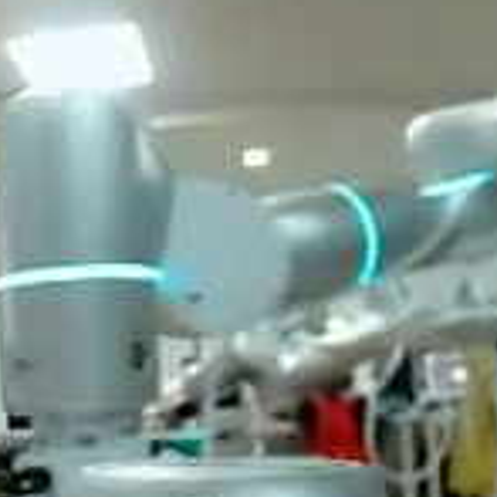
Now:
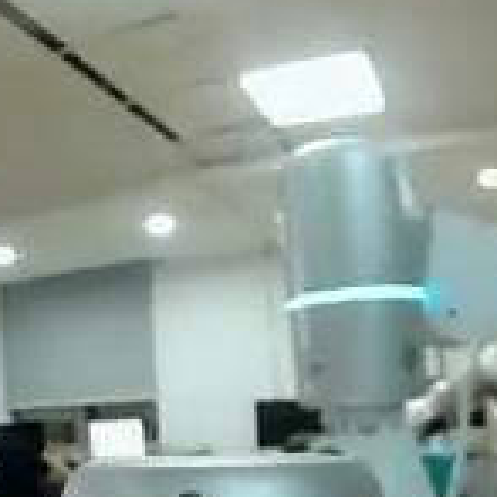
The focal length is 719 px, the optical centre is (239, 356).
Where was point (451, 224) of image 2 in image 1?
[196, 198]
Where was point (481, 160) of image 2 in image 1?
[245, 138]
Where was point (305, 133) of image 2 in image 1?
[69, 106]
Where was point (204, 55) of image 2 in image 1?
out of view
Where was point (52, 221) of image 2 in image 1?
out of view
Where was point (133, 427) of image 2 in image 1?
out of view
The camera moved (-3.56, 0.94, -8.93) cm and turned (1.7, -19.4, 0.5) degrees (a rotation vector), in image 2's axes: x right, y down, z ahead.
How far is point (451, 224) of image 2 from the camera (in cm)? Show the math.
Match in image 1: (196, 198)
Lens distortion: too large to triangulate
Estimated depth ≈ 53.2 cm
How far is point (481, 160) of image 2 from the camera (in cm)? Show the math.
Match in image 1: (245, 138)
Lens distortion: too large to triangulate
Estimated depth ≈ 418.2 cm
